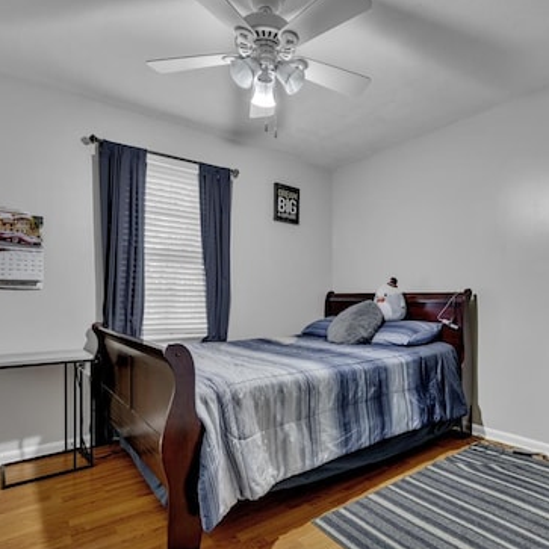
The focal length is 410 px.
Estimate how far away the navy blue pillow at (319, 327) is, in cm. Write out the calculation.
Endpoints: (300, 335), (334, 316)
Actual span ≈ 35.8 cm
Span in the image = sqrt((334 - 300)^2 + (335 - 316)^2) = 39 px
Depth = focal length * actual span / span in the image = 410 * 35.8 / 39 = 376.4 cm
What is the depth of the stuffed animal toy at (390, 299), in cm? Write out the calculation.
Endpoints: (387, 281), (403, 319)
Actual span ≈ 35.2 cm
Span in the image = sqrt((403 - 387)^2 + (319 - 281)^2) = 41 px
Depth = focal length * actual span / span in the image = 410 * 35.2 / 41 = 352.0 cm
